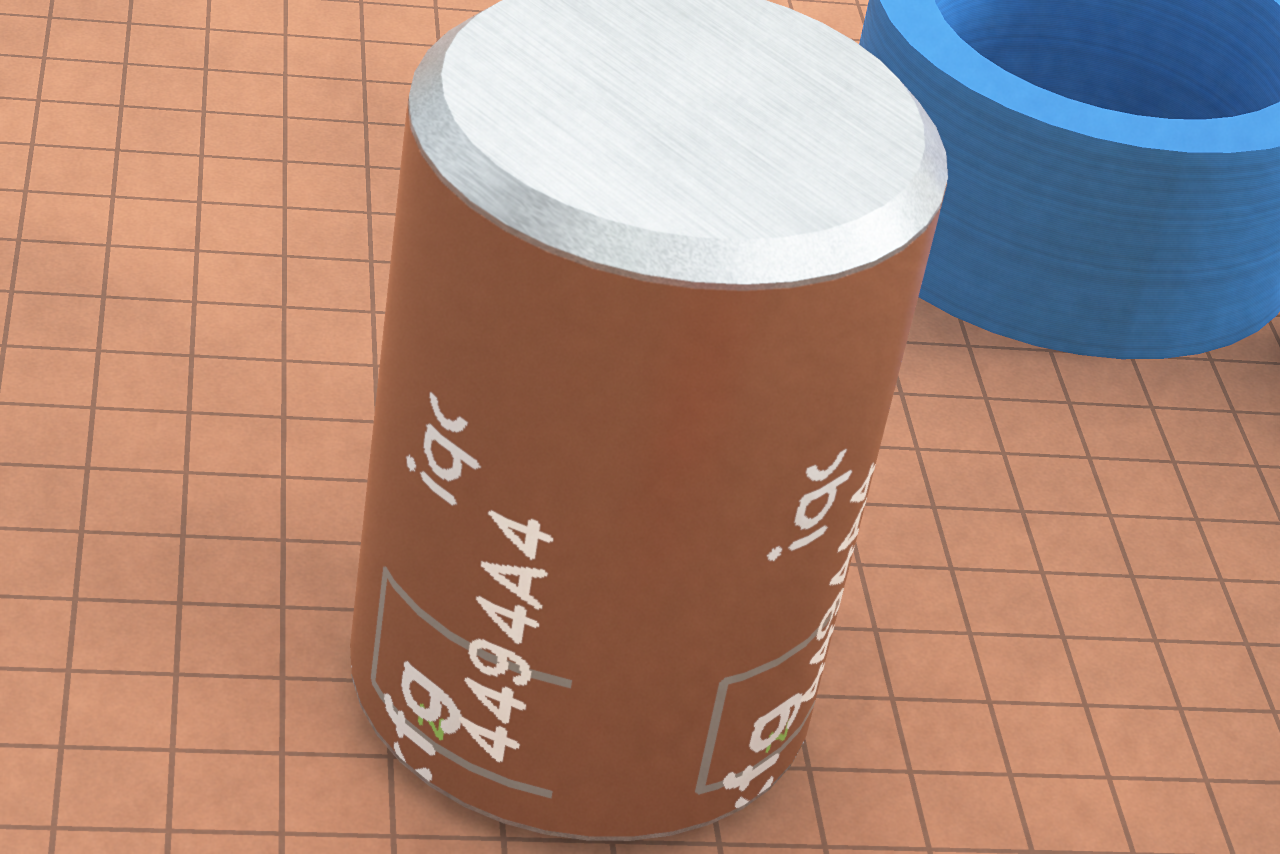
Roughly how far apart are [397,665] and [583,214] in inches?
3.55

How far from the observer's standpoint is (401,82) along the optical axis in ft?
1.86

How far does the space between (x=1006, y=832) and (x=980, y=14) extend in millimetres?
214

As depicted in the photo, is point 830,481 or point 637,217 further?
point 830,481

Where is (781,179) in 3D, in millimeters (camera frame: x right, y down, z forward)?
(18, -32, 350)

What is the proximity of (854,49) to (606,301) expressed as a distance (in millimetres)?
65

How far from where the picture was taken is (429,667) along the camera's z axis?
39.0 centimetres

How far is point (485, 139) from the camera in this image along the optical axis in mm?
347

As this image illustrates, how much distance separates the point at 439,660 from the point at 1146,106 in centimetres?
26.1

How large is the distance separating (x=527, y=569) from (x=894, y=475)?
13.2 centimetres

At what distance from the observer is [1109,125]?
498 mm

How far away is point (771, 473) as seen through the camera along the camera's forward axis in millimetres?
360

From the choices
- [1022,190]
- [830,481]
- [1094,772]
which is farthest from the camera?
[1022,190]

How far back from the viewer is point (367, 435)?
472mm

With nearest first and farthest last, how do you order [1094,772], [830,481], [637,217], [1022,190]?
[637,217], [830,481], [1094,772], [1022,190]

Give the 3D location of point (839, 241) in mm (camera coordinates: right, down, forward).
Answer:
(26, -24, 343)

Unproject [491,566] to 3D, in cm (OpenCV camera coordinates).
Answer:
(-2.1, 1.9, 37.1)

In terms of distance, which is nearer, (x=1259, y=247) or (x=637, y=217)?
(x=637, y=217)

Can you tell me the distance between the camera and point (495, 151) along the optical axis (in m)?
0.34

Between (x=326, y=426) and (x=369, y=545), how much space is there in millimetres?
77

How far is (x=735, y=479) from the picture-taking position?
35.8cm

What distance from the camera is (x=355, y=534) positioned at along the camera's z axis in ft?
1.48
